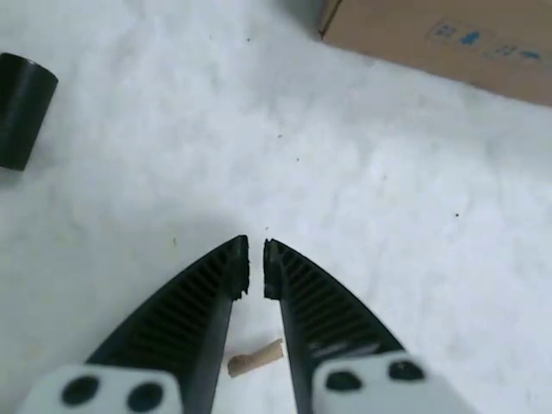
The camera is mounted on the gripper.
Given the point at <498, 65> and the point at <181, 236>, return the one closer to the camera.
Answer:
The point at <181, 236>.
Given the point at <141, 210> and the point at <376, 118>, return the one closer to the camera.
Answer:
The point at <141, 210>.
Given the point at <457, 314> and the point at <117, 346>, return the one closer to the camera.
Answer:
The point at <117, 346>.
